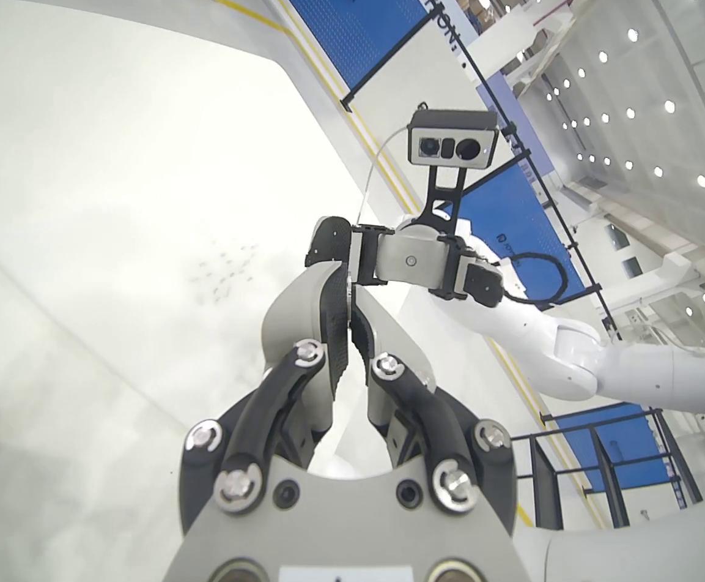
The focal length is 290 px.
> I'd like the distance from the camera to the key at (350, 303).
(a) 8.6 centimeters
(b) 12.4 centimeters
b
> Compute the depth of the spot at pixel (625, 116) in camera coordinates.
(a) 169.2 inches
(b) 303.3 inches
a
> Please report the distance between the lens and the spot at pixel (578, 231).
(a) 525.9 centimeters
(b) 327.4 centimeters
a
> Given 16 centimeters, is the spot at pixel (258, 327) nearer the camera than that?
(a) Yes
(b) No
b
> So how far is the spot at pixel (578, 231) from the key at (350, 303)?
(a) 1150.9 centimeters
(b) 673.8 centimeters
b
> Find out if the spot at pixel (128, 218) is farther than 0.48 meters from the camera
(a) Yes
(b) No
b
